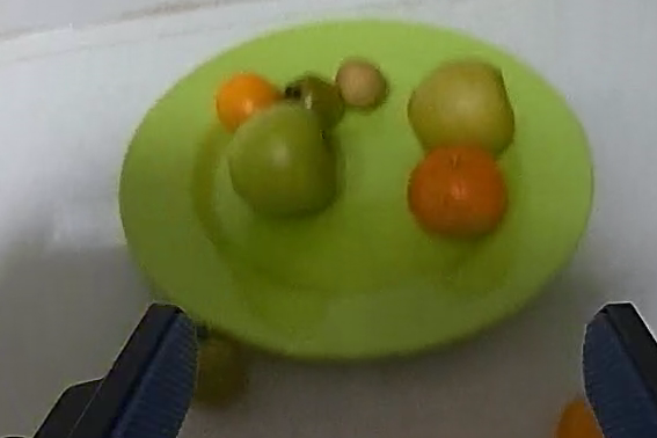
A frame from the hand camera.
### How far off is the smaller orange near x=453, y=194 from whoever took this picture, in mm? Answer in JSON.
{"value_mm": 295}

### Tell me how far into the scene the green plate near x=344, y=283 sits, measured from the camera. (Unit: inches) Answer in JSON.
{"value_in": 11.5}

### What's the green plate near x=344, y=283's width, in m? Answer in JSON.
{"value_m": 0.218}

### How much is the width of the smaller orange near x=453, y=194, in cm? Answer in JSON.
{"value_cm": 4.2}

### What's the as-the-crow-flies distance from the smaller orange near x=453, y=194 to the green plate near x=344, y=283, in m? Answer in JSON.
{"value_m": 0.059}

